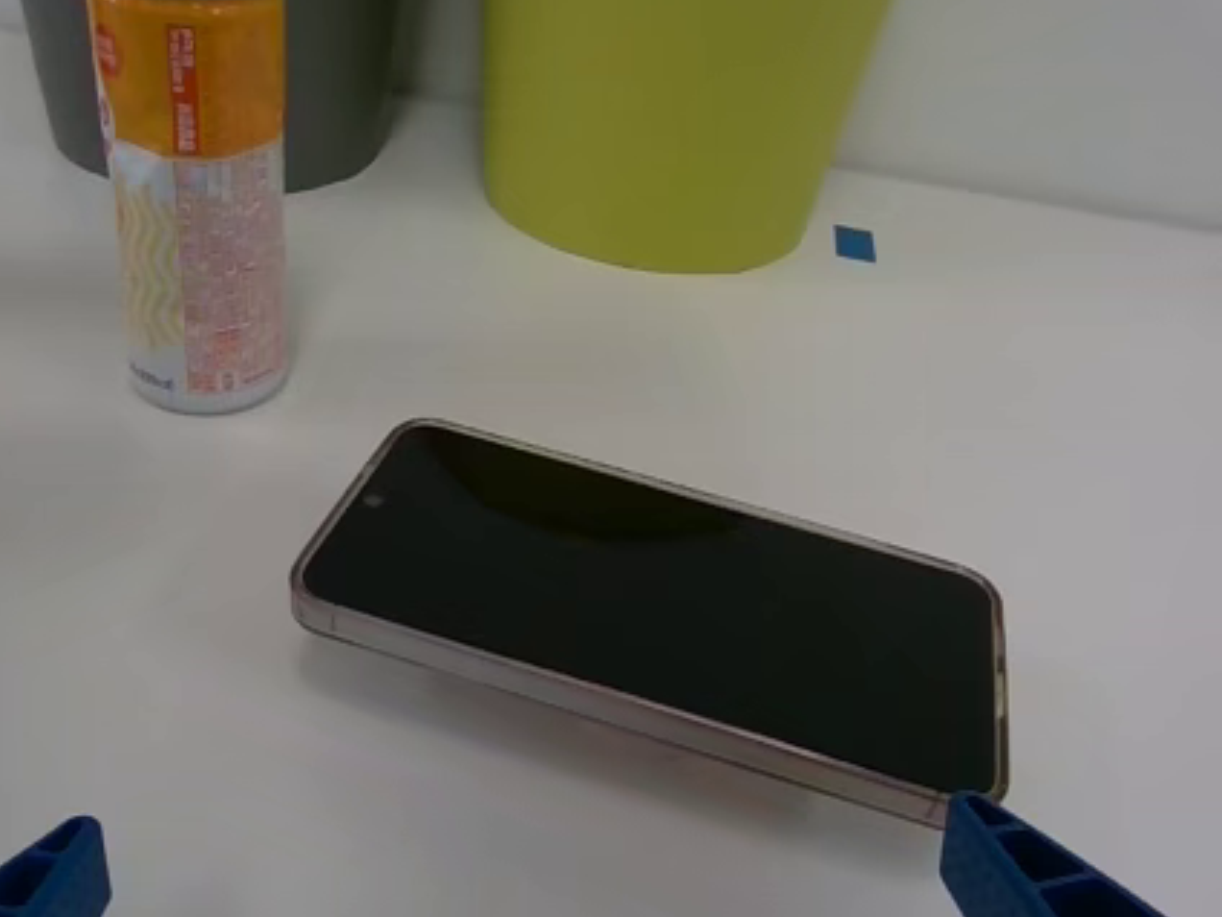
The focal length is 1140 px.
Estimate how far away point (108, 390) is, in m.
0.372
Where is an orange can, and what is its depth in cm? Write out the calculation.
Pixel: (194, 177)
Opposite edges: (111, 177), (284, 174)
Size in pixels = √((284 − 111)² + (177 − 174)²) = 173 px
Physical size ≈ 4.9 cm
Distance from the camera = focal length × physical size / size in pixels = 1140 × 4.9 / 173 = 32.3 cm
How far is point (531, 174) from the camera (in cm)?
49.1
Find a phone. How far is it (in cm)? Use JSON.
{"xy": [661, 601], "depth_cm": 26.7}
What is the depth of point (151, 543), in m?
0.317
